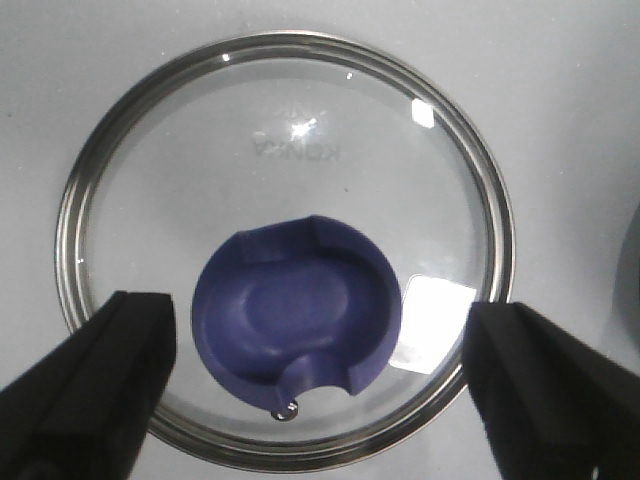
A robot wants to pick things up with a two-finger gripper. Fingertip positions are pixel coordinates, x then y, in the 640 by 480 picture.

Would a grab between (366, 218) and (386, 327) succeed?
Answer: No

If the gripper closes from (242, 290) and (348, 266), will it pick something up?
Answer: No

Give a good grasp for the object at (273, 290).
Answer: [[176, 297], [414, 274]]

